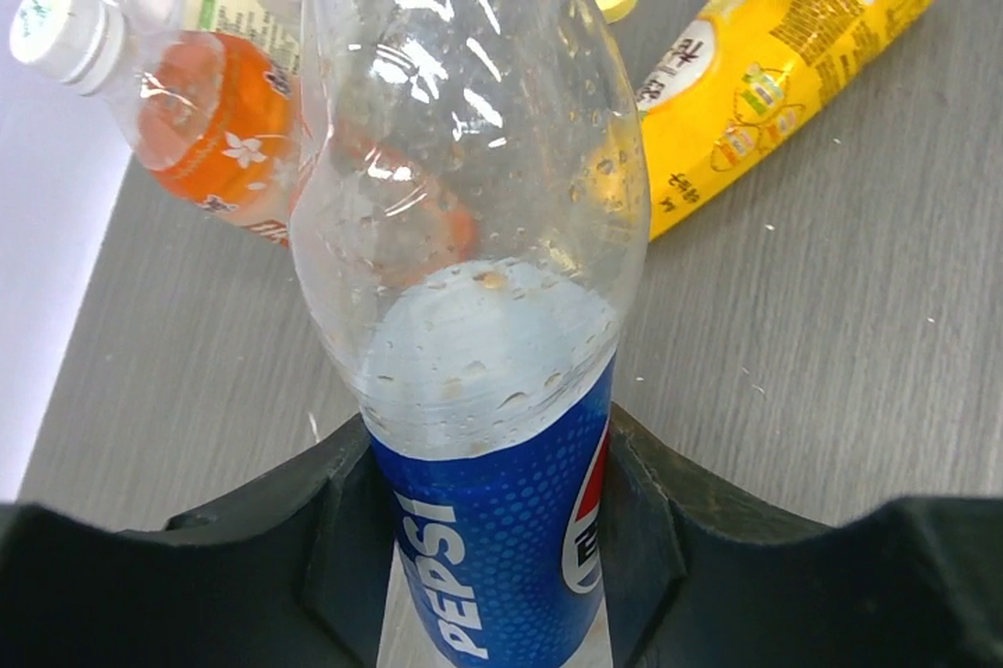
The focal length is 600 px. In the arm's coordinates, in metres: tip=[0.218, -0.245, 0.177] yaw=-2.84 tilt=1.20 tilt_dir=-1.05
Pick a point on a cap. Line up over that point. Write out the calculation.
Cap: pixel (68, 34)
Where the gripper would land: (661, 454)
Error right in the image ≈ -0.110 m
Error up in the image ≈ 0.113 m
Image right, in the arm's axes = (cos(yaw), sin(yaw)) = (cos(-2.84), sin(-2.84)) = (-0.955, -0.297)
Image up, in the arm's axes = (-sin(yaw), cos(yaw)) = (0.297, -0.955)
Move = error right × image right + error up × image up = -0.110 × (-0.955, -0.297) + 0.113 × (0.297, -0.955) = (0.139, -0.075) m
New position = tip + move = (0.218, -0.245) + (0.139, -0.075) = (0.357, -0.320) m
Length of the move = √(0.139² + (-0.075)²) = 0.158 m
Lined up to begin with (within 0.02 m)? 0.158 ≥ 0.02, so no
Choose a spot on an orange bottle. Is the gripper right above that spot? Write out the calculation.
Orange bottle: pixel (195, 91)
Where the gripper would land: (661, 454)
Error right in the image ≈ -0.104 m
Error up in the image ≈ 0.115 m
Image right, in the arm's axes = (cos(yaw), sin(yaw)) = (cos(-2.84), sin(-2.84)) = (-0.955, -0.297)
Image up, in the arm's axes = (-sin(yaw), cos(yaw)) = (0.297, -0.955)
Move = error right × image right + error up × image up = -0.104 × (-0.955, -0.297) + 0.115 × (0.297, -0.955) = (0.133, -0.079) m
New position = tip + move = (0.218, -0.245) + (0.133, -0.079) = (0.351, -0.324) m
Length of the move = √(0.133² + (-0.079)²) = 0.155 m
Lined up (within 0.02 m)? 0.155 ≥ 0.02, so no
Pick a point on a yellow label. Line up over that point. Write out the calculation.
Yellow label: pixel (765, 56)
Where the gripper would land: (661, 454)
Error right in the image ≈ 0.071 m
Error up in the image ≈ 0.153 m
Image right, in the arm's axes = (cos(yaw), sin(yaw)) = (cos(-2.84), sin(-2.84)) = (-0.955, -0.297)
Image up, in the arm's axes = (-sin(yaw), cos(yaw)) = (0.297, -0.955)
Move = error right × image right + error up × image up = 0.071 × (-0.955, -0.297) + 0.153 × (0.297, -0.955) = (-0.022, -0.167) m
New position = tip + move = (0.218, -0.245) + (-0.022, -0.167) = (0.196, -0.412) m
Length of the move = √((-0.022)² + (-0.167)²) = 0.168 m
Lined up to begin with (within 0.02 m)? 0.168 ≥ 0.02, so no
